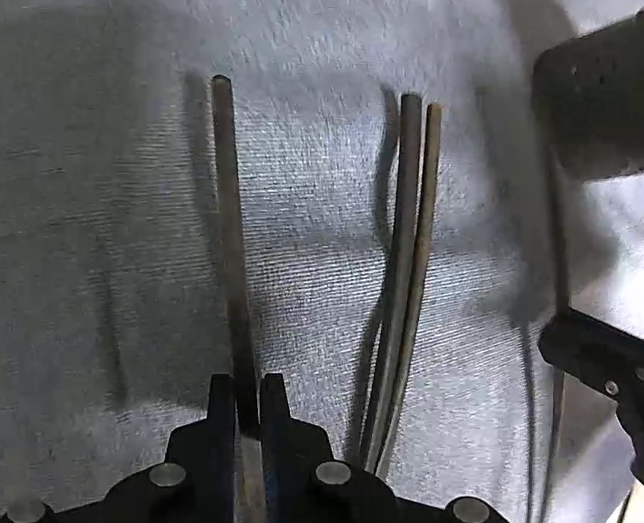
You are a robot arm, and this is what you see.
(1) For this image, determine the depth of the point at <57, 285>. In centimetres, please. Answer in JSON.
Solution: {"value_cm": 8.7}
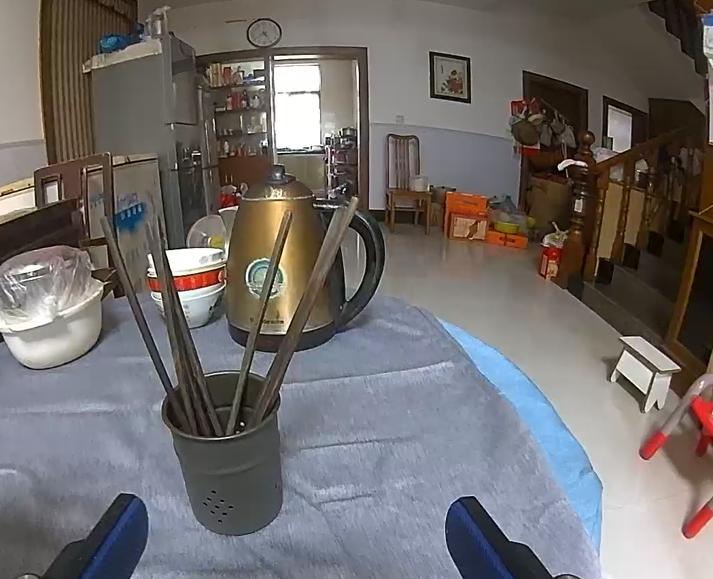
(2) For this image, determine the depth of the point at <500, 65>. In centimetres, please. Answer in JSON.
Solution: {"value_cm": 419.3}
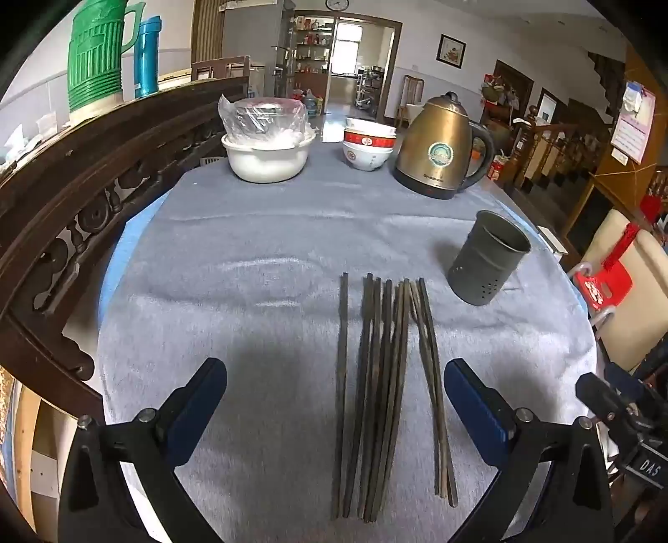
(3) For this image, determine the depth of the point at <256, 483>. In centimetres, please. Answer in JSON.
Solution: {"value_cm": 14.6}
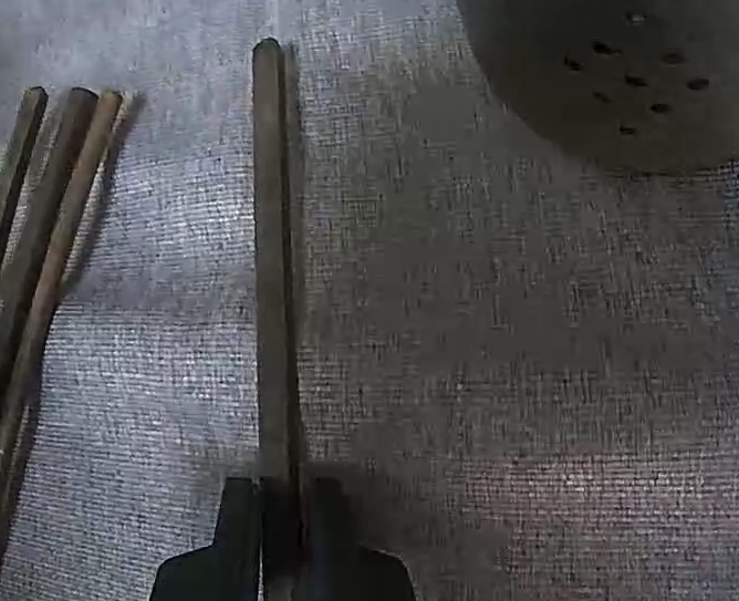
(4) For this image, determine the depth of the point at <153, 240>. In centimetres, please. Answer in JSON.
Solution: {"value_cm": 14.6}
